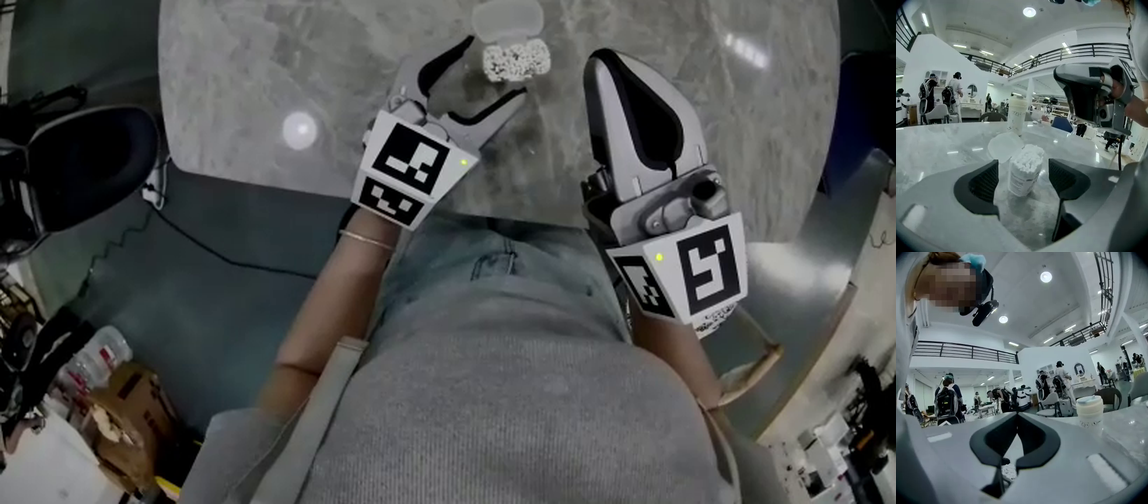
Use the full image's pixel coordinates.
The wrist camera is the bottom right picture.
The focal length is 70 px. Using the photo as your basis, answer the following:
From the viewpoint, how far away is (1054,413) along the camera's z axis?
1.252 metres

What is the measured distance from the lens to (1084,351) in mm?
2566

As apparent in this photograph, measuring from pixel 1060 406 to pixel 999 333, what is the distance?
5.714 m

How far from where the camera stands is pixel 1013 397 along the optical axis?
3.068 m

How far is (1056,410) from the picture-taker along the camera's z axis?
1222 millimetres

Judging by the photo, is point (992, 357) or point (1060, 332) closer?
point (992, 357)

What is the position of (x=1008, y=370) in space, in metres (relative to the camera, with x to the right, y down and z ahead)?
(-0.825, -0.467, 4.467)

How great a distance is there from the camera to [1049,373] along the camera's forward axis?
3.455 m

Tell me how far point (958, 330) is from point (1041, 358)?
16.187 feet

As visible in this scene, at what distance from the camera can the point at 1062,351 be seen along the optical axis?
309.8 centimetres

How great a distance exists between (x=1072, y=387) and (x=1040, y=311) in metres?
5.320

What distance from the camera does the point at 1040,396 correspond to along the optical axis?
8.821 feet

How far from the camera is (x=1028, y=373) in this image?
432.4cm

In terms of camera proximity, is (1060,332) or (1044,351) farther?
(1060,332)

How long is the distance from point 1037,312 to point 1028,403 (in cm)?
598.6

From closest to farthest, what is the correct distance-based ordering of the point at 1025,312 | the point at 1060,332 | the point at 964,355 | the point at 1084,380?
the point at 1084,380 < the point at 964,355 < the point at 1025,312 < the point at 1060,332

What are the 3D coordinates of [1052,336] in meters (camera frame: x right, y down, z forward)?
(3.268, -4.356, 7.055)
